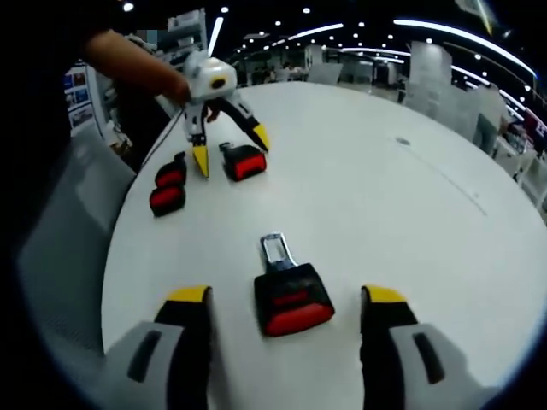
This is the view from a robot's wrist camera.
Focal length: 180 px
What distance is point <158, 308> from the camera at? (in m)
0.121 metres

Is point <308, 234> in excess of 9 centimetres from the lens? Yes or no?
yes

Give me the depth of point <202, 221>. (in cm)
19.8 centimetres

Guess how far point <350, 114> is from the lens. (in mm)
481 millimetres

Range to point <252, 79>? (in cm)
436.9 centimetres

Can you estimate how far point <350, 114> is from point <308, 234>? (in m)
0.486 metres

